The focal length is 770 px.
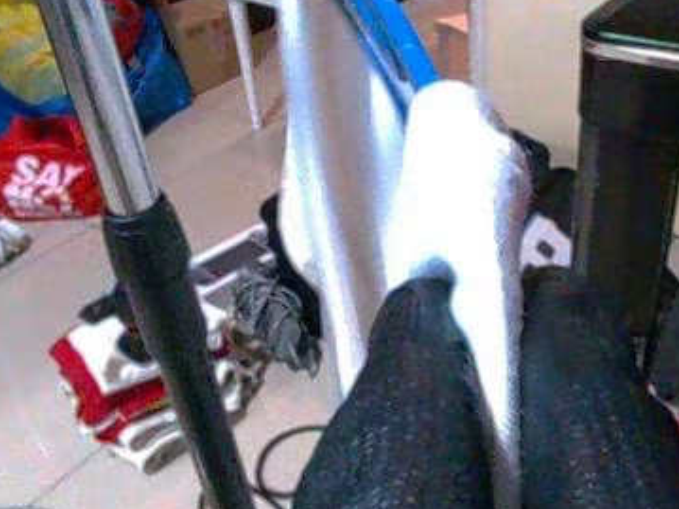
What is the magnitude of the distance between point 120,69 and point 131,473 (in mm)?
1018

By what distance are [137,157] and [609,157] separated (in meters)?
0.41

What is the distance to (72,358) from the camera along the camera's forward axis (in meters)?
1.22

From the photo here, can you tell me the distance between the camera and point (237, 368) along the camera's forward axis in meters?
1.25

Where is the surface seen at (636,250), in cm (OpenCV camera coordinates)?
(25.6, -0.3, 63.7)

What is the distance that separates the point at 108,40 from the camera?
28.4 centimetres

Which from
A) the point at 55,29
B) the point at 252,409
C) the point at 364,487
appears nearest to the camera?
the point at 364,487

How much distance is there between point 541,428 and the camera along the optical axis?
0.210 feet

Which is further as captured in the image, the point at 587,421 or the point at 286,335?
the point at 286,335

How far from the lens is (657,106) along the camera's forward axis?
0.54 metres

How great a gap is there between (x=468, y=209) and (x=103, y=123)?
24.1 centimetres

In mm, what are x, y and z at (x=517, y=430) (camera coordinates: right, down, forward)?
(16, 16, 67)

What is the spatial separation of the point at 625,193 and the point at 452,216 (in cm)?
56.9

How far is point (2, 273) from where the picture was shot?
1.67 m

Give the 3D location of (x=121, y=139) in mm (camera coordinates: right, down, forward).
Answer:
(-84, -45, 302)

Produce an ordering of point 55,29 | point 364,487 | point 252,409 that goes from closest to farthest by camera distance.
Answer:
point 364,487, point 55,29, point 252,409

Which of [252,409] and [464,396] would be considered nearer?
[464,396]

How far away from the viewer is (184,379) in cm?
36.9

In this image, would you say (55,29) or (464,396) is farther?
(55,29)

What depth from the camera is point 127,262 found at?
328 millimetres

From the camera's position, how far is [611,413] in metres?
0.06

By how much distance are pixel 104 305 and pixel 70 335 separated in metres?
0.07
